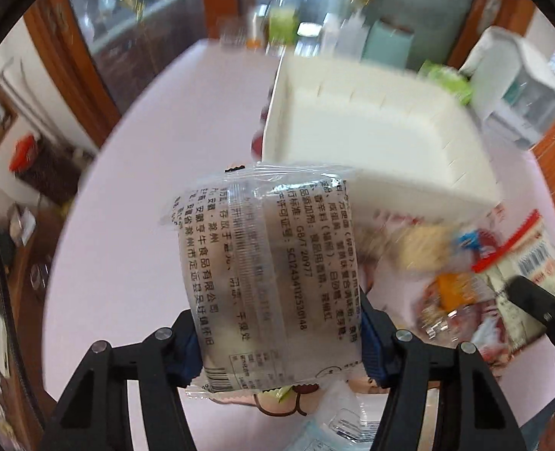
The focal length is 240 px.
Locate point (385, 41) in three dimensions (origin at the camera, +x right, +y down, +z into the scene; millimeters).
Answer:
(235, -405, 355)

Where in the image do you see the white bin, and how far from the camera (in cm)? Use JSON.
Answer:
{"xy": [378, 131], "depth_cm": 34.0}

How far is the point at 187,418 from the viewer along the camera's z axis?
17.6 centimetres

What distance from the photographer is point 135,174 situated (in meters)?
0.300

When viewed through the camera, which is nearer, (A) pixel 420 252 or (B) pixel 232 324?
(B) pixel 232 324

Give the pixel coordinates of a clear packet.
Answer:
[267, 272]

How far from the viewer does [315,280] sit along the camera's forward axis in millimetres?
93

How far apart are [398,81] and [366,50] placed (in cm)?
19.8

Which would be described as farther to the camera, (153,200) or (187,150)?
(187,150)

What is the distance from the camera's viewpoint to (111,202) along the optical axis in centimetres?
28.1

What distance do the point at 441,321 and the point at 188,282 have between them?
263 mm

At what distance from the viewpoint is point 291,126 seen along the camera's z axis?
0.336m

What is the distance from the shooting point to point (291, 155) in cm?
31.1

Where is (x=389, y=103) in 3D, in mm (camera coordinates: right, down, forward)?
(201, -221, 348)

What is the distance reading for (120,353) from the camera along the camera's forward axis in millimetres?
64

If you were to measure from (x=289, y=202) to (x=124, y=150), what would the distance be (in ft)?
1.202

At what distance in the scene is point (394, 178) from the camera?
19.4 cm

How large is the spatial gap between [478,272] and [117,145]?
61.7 centimetres

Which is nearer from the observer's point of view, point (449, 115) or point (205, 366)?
point (205, 366)
